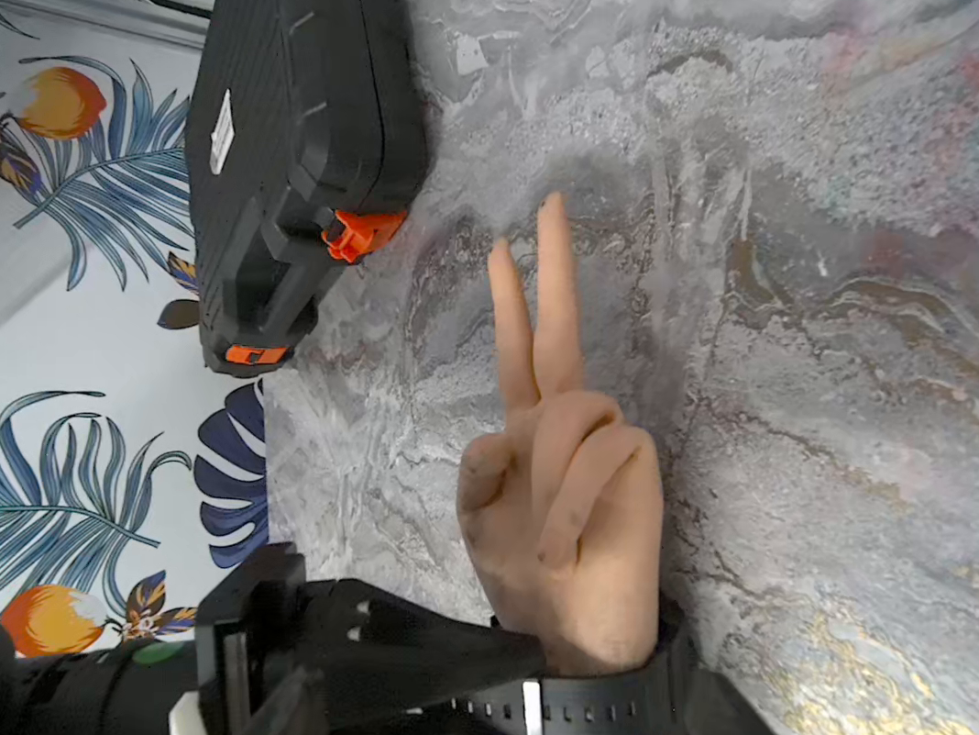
[request] Would the part of the black tool case at 306,132 be in the half of this photo touching the neighbouring image if the neighbour went on the right?
A. yes
B. no
[reply] B
[request] Does the right side of the frame lie nearer to the black tool case at 306,132 than the left side does?
A. yes
B. no
[reply] B
